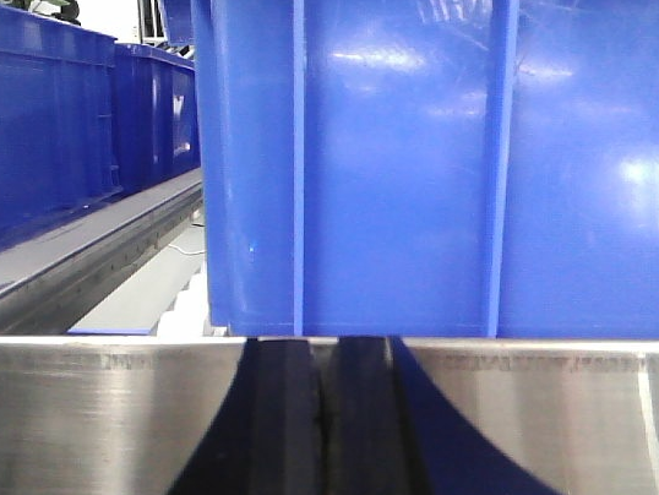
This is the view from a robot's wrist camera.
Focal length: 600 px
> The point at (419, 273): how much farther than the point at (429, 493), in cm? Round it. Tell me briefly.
Something like 16 cm.
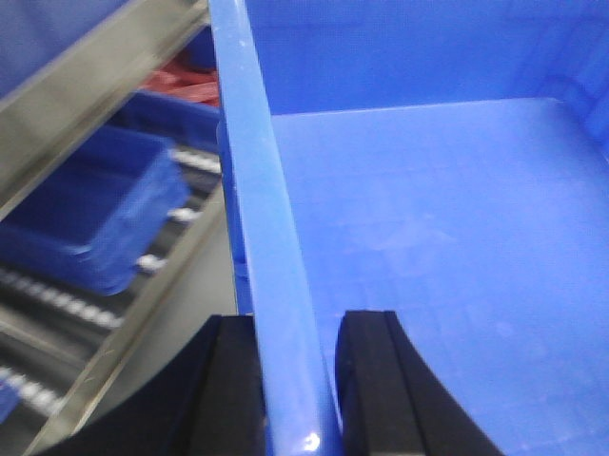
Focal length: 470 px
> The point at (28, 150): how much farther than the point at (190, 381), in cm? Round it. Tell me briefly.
Something like 40 cm.
